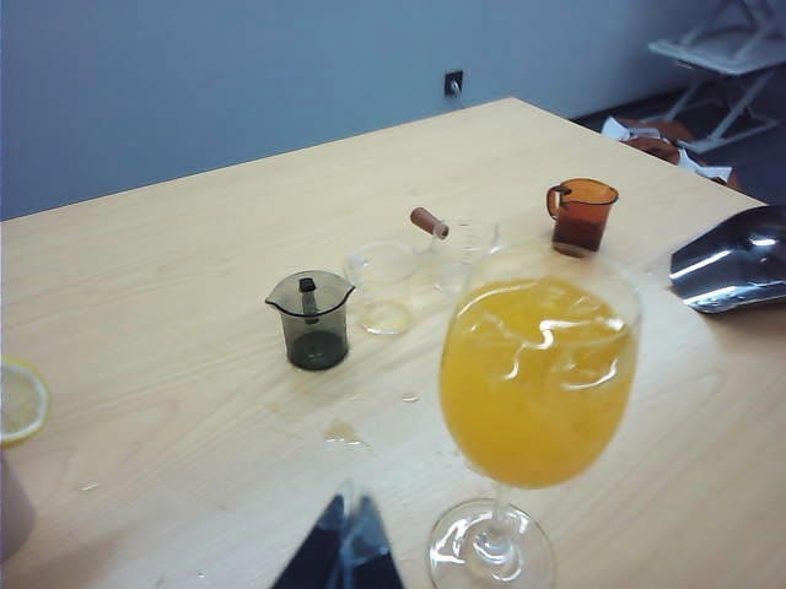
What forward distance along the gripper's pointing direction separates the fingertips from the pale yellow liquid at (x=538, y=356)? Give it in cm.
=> 10.5 centimeters
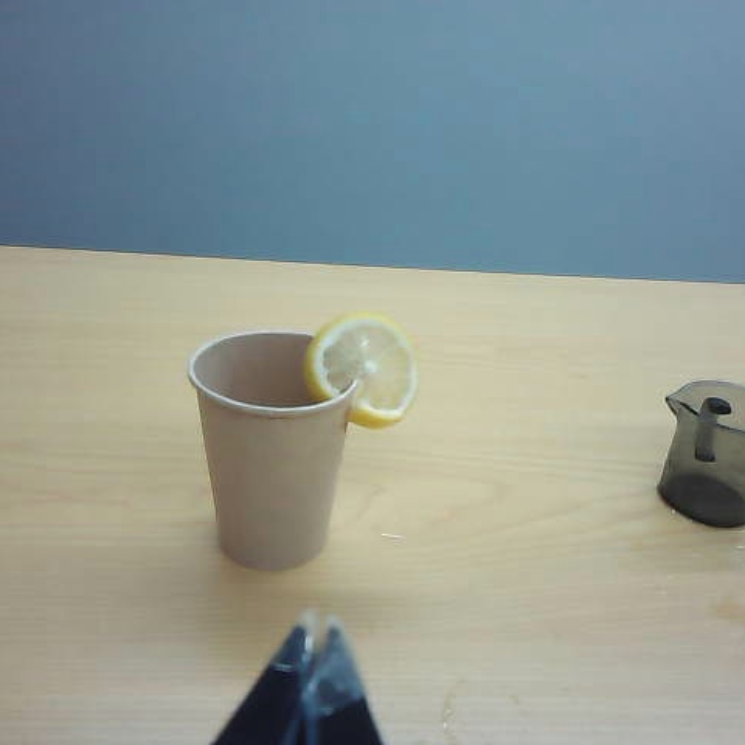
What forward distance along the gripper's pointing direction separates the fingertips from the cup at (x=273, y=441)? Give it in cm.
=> 17.2 centimeters
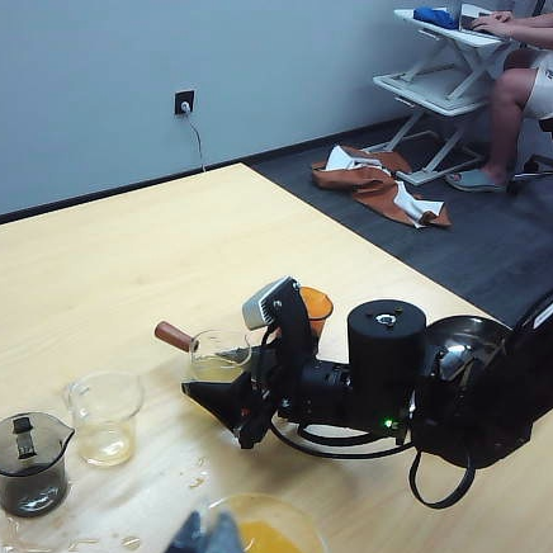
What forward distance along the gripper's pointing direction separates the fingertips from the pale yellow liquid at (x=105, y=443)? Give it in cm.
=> 32.6 centimeters
